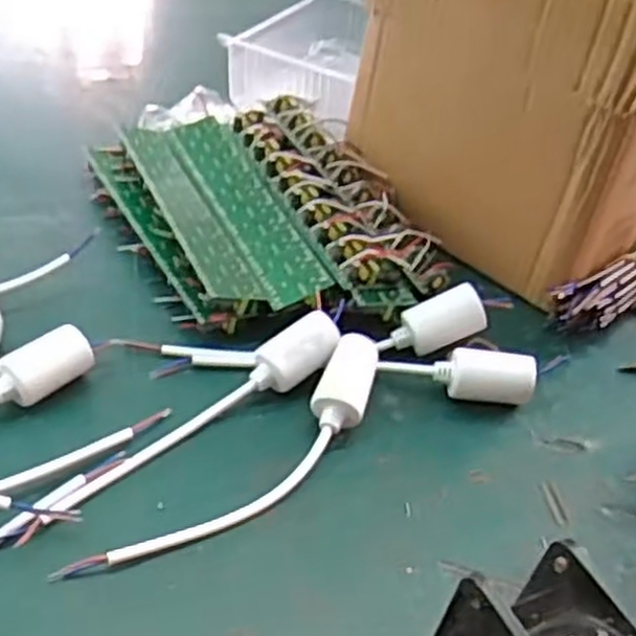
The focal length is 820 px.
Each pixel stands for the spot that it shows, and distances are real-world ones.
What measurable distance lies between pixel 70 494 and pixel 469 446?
0.696 feet

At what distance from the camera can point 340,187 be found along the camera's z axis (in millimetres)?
553

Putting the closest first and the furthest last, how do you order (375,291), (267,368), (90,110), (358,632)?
(358,632), (267,368), (375,291), (90,110)

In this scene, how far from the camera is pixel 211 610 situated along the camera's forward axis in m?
0.348

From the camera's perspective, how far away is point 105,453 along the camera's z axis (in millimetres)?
399

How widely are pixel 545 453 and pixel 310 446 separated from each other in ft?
0.430

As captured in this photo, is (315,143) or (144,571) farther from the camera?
(315,143)

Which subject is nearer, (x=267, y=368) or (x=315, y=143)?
(x=267, y=368)

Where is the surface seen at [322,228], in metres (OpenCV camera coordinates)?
(0.002, -0.054, 0.516)

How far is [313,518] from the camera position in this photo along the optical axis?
0.392 m

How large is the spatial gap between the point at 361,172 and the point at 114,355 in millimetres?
220

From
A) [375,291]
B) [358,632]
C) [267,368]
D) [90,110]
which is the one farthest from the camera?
[90,110]

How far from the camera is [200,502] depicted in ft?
1.276

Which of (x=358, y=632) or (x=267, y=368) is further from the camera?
(x=267, y=368)

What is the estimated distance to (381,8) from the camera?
52.8 centimetres

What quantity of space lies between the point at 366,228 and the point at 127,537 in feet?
0.855

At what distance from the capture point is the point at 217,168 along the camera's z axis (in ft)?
1.866

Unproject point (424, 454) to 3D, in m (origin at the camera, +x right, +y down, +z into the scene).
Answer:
(0.057, 0.073, 0.437)

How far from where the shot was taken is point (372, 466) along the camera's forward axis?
0.425 m

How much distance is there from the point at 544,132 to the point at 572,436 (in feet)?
0.568

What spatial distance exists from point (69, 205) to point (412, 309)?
25.8cm

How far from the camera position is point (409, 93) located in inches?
21.37

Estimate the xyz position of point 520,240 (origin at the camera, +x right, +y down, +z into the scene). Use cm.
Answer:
(12.7, -4.8, 53.4)
